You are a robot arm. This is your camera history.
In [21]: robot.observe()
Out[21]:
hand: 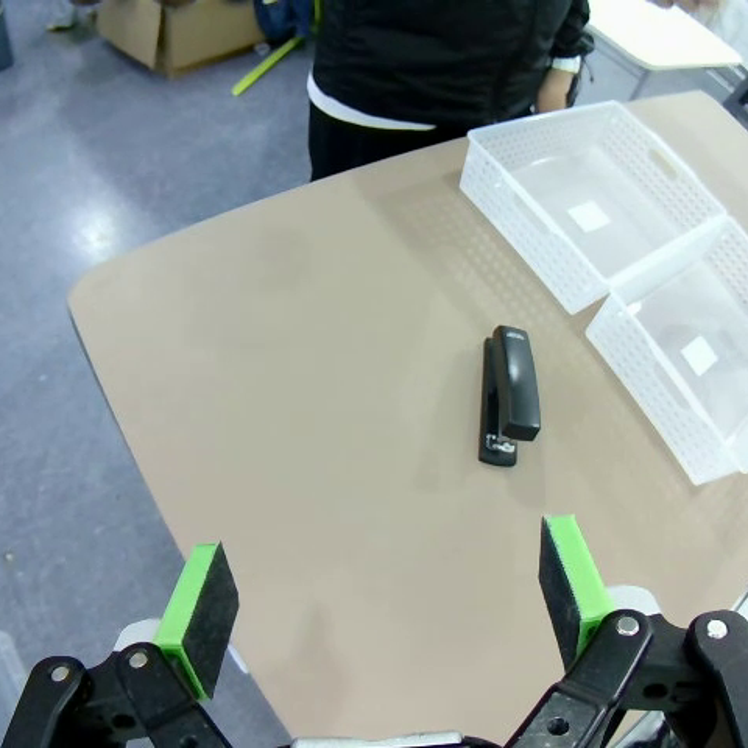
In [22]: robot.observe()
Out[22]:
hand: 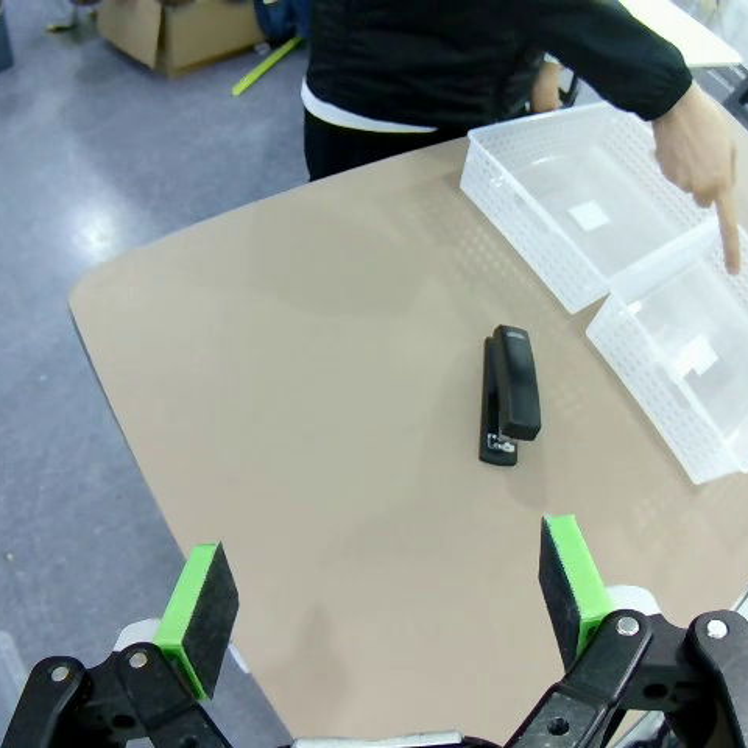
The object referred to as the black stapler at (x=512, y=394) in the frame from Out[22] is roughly 0.118 meters long.
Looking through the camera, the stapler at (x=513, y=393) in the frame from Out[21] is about 0.428 meters away.
